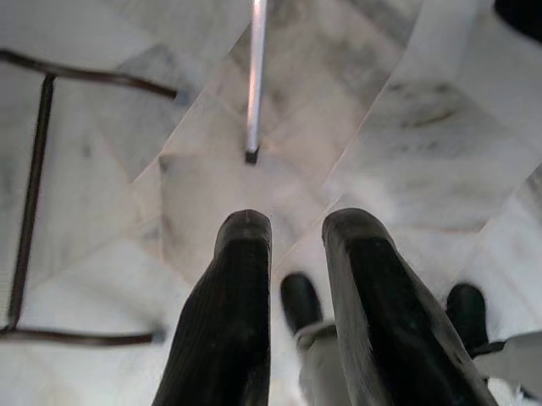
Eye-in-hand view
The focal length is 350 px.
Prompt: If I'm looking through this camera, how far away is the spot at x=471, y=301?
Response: It's about 63.2 centimetres away.

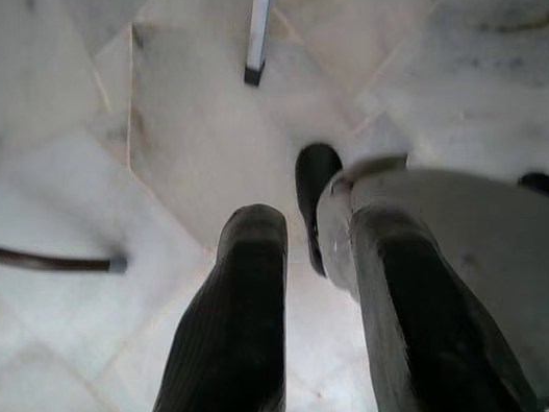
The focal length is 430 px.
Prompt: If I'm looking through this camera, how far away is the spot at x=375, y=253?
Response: It's about 7.9 centimetres away.

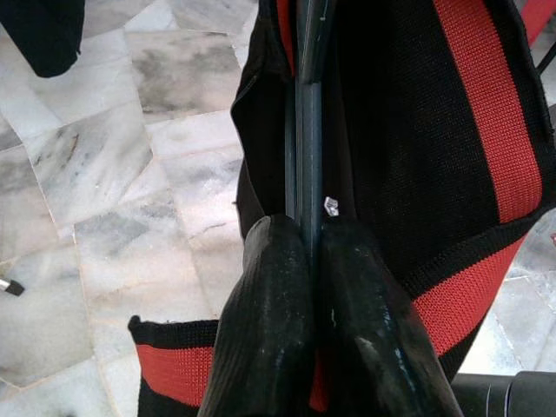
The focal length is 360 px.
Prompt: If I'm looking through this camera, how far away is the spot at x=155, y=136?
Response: It's about 99.1 centimetres away.

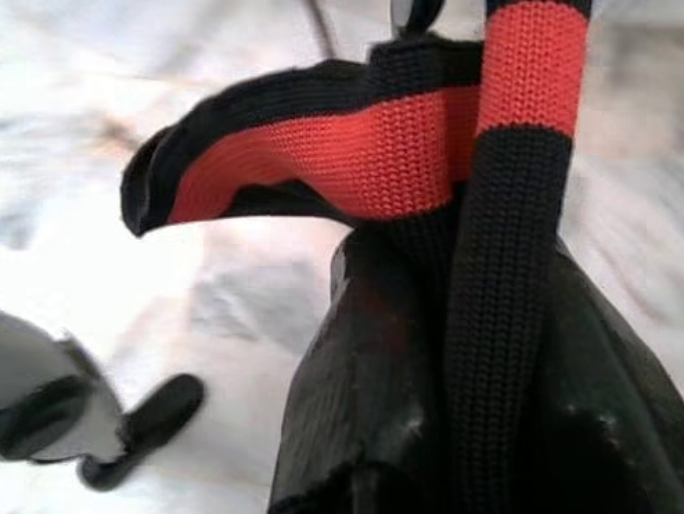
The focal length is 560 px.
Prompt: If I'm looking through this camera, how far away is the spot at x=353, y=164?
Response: It's about 6.9 centimetres away.

